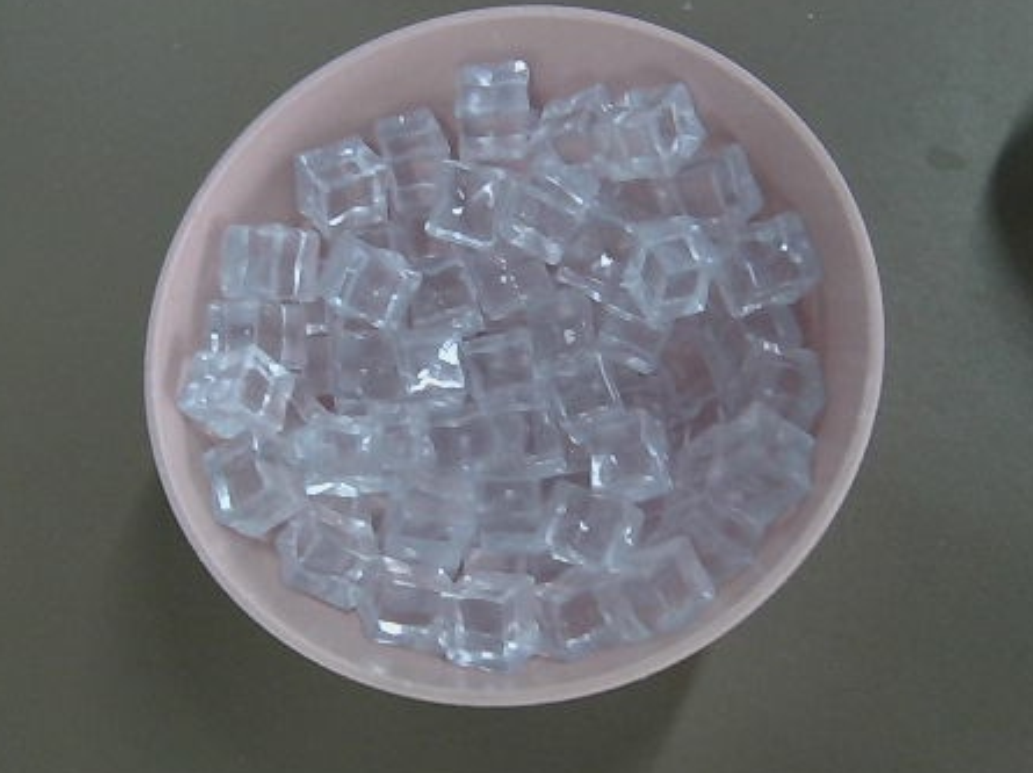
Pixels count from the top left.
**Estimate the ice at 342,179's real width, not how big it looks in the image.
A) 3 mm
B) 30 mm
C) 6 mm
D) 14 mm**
B

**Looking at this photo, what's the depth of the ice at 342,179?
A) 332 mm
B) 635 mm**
A

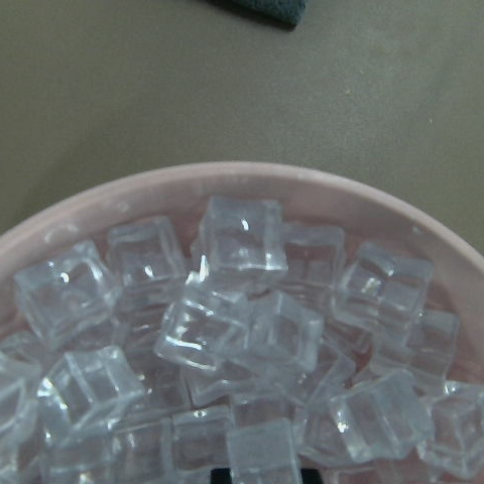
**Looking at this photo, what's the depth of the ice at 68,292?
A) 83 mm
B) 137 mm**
B

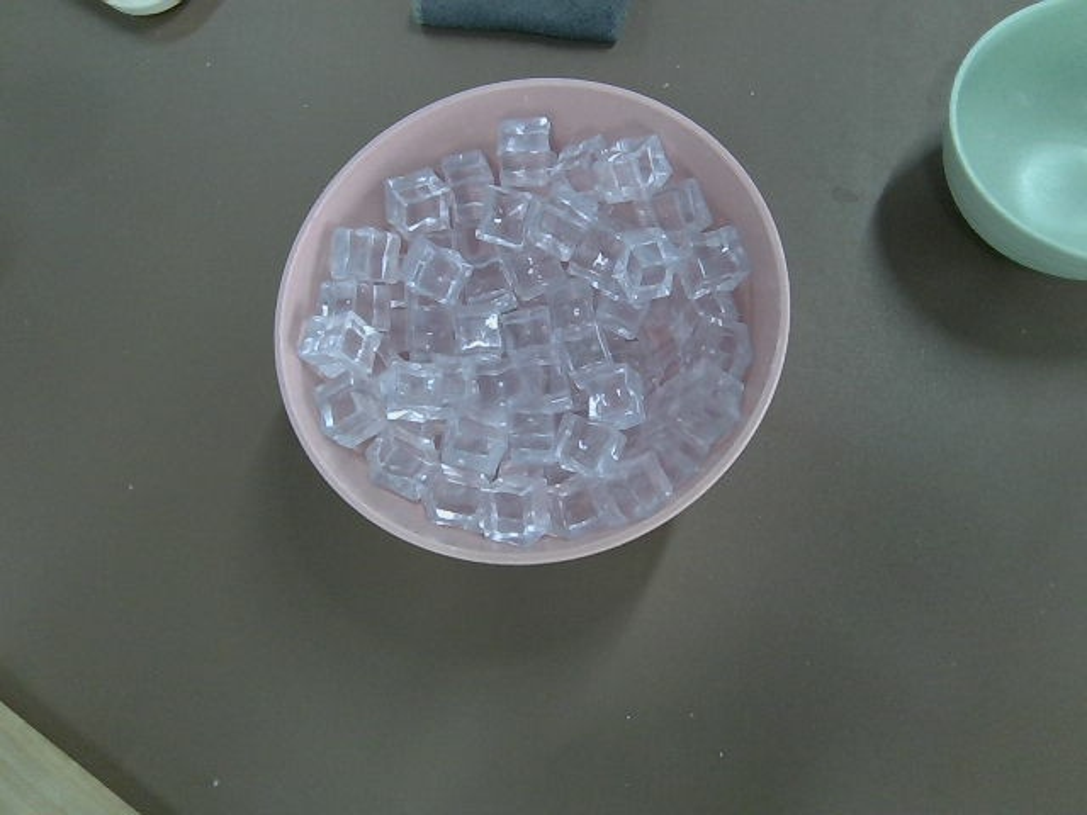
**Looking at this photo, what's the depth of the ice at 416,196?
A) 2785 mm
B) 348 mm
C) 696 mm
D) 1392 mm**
B

